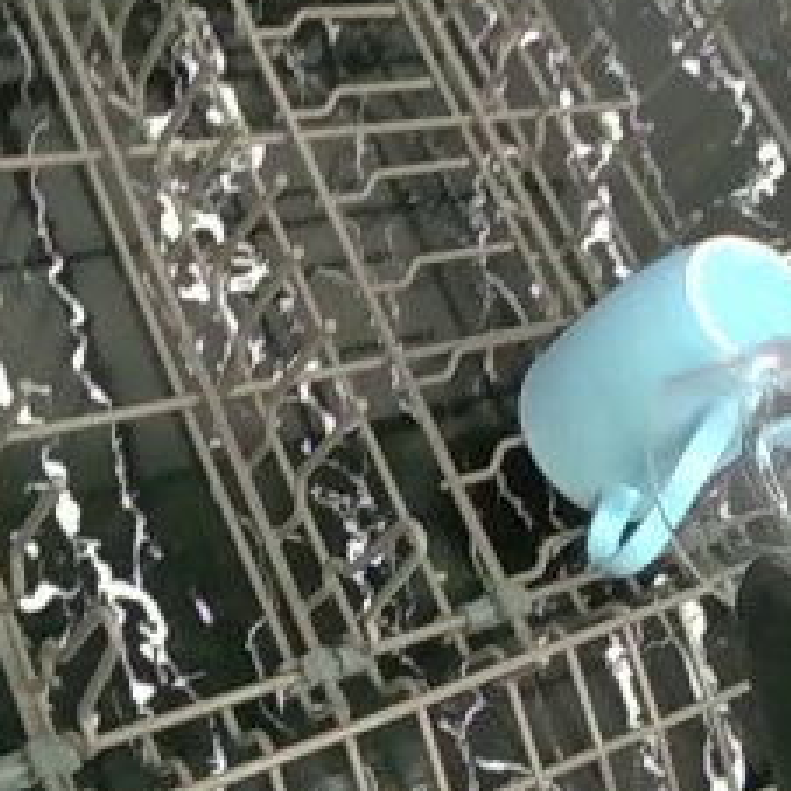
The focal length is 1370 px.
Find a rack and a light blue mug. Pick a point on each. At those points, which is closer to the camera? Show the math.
Rack: at (159, 134), depth ≈ 59.4 cm
Light blue mug: at (719, 299), depth ≈ 47.9 cm
Depths: 47.9 < 59.4
Answer: light blue mug
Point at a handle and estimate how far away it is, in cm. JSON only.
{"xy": [624, 551], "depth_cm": 50.4}
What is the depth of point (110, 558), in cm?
50.1
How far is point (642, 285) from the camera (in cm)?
49.8
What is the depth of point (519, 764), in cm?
53.1
